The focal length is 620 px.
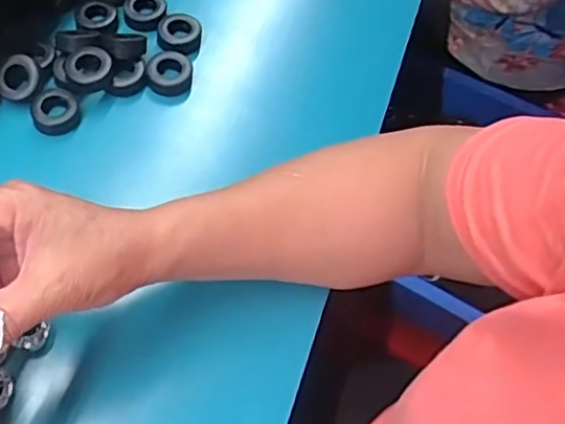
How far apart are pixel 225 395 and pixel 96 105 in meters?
0.238

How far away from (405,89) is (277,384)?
0.540 metres

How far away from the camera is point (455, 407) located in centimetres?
32.0

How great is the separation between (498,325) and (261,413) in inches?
6.02

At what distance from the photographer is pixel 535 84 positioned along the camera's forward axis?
33.86 inches

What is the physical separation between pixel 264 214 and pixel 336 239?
0.162ft

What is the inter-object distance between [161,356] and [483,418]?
0.185 m

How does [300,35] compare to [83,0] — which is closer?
[83,0]

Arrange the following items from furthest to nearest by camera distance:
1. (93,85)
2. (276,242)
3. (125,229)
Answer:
1. (93,85)
2. (276,242)
3. (125,229)

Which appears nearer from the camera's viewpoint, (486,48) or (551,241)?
(551,241)

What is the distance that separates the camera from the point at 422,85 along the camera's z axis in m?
0.847

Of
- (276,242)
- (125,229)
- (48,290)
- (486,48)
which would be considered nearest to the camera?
(48,290)

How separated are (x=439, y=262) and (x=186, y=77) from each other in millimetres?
227

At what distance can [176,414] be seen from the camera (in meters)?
0.389

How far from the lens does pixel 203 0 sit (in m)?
0.555

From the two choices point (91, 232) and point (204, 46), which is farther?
point (204, 46)

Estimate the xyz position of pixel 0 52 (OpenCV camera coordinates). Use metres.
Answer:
(-0.227, -0.127, 0.457)

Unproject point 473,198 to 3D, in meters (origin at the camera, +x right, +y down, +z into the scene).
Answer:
(0.095, -0.009, 0.355)

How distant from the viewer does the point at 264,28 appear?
55.5cm

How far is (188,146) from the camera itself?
1.549 feet

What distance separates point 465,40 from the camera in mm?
819

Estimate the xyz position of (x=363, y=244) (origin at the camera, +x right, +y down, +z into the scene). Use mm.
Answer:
(44, 17, 389)

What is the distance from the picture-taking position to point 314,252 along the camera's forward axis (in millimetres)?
378
